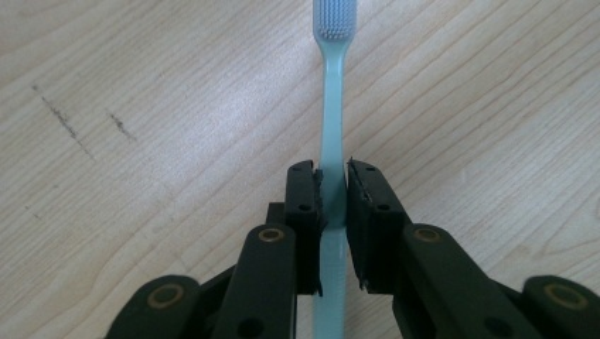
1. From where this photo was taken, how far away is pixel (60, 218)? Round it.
Around 15 centimetres.
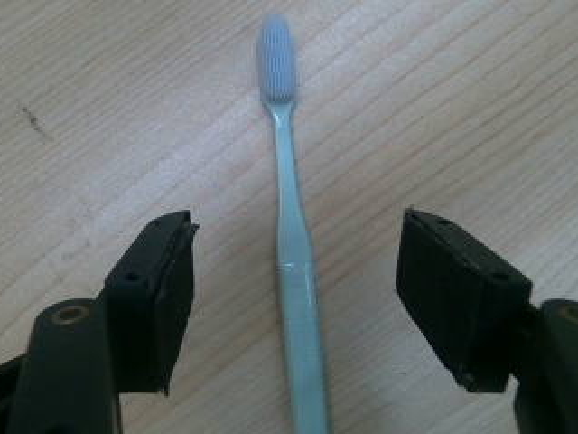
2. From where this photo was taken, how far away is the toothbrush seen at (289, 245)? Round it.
Around 14 centimetres.
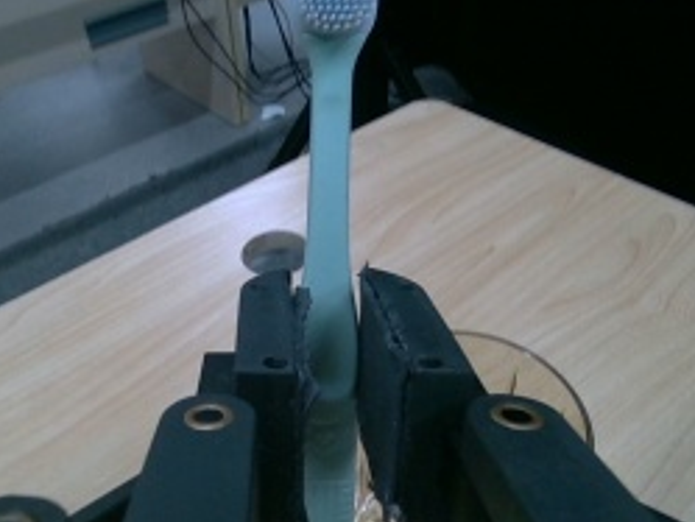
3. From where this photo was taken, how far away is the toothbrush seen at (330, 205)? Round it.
Around 10 centimetres.
